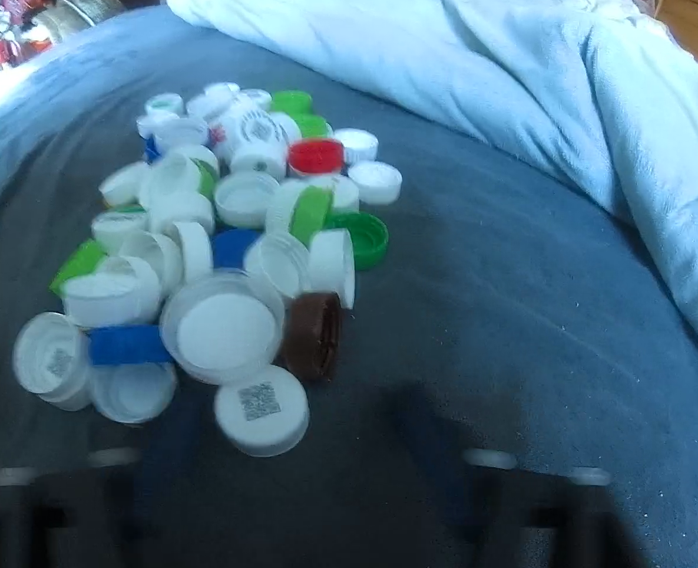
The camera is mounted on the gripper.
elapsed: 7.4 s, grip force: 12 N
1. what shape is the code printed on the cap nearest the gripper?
The printed code is roughly square.
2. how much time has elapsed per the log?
7.4 s
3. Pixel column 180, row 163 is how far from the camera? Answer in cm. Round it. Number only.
14
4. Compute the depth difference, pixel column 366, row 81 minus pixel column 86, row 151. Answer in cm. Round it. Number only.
5
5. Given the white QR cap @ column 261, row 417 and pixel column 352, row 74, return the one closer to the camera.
white QR cap @ column 261, row 417
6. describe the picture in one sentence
A pile of mostly white plastic bottle caps, with some coloured ones, sits on a dark blue-grey cloth beside a light blue blanket, with blurry gripper parts at the bottom.
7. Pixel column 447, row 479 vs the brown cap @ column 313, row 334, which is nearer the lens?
pixel column 447, row 479
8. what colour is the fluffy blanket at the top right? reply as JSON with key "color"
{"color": "light blue"}
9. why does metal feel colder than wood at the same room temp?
Metal conducts heat away from your skin faster than wood does.
